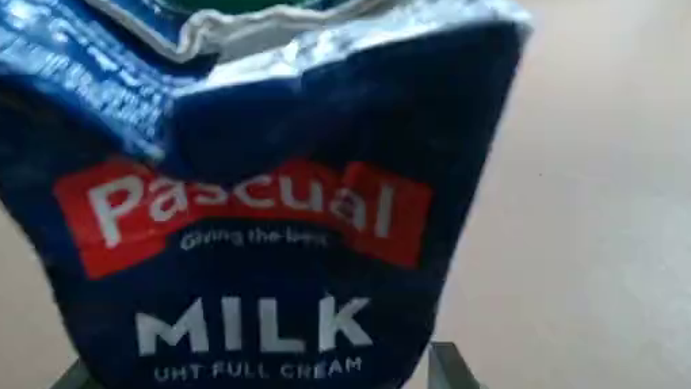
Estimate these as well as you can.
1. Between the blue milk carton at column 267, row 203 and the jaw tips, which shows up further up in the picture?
the blue milk carton at column 267, row 203
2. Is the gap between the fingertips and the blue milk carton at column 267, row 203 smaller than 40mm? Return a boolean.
false
